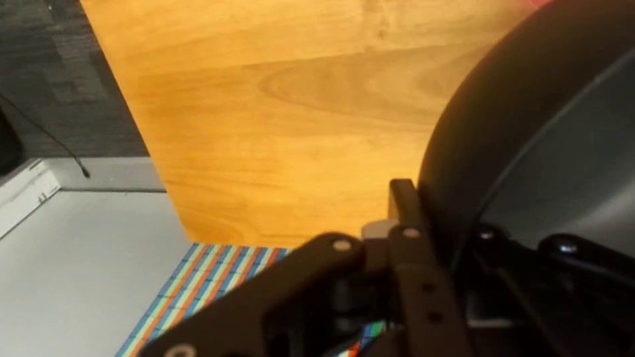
**How much distance separates the camera from the spot at pixel (71, 65)? Measure in centimetres.**
151.1 cm

**Between the black bowl near (627, 139) and the spot at pixel (276, 84), how far is it? Measure in centimetres.**
30.4 cm

**Which lies at a shorter distance from the camera: the spot at pixel (132, 147) or the black bowl near (627, 139)?**
the black bowl near (627, 139)

**At what distance from the camera does the spot at pixel (19, 339) appear? Measure in centimetres.**
124.5 cm

**Can you tell me whether the spot at pixel (276, 84) or the spot at pixel (429, 5) is closer to the camera?**
the spot at pixel (429, 5)

**distance from the spot at pixel (557, 227) to the spot at pixel (132, 147)? Measure in centimetres.**
160.8 cm

**Estimate, in the real 3D scene, the distance from the spot at pixel (430, 232) to the spot at pixel (71, 65). Measure in centimetres.**
162.4 cm

**Which of the spot at pixel (430, 232) and the spot at pixel (557, 227) is the camera farther from?**
the spot at pixel (557, 227)

